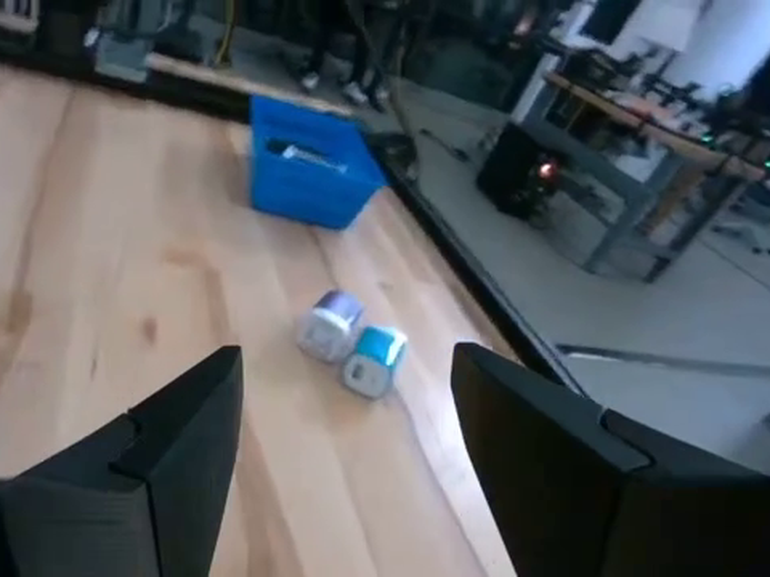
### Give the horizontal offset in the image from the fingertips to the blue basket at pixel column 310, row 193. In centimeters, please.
1.1 cm left.

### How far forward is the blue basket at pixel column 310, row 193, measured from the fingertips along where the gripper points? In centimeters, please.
Approximately 35.0 cm.

